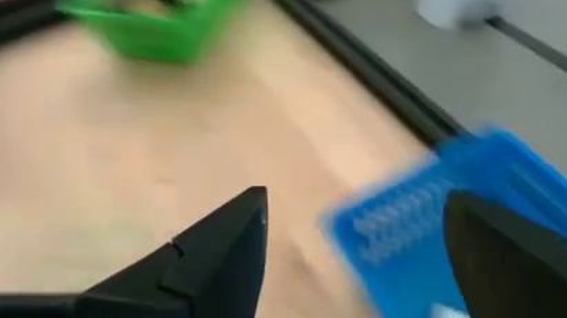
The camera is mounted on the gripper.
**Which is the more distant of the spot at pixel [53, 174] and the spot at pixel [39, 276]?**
The spot at pixel [53, 174].

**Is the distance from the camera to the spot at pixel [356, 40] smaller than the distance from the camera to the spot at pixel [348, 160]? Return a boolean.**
False

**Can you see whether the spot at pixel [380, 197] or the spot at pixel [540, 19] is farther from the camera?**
The spot at pixel [540, 19].

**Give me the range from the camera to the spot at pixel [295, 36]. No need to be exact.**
395 mm.

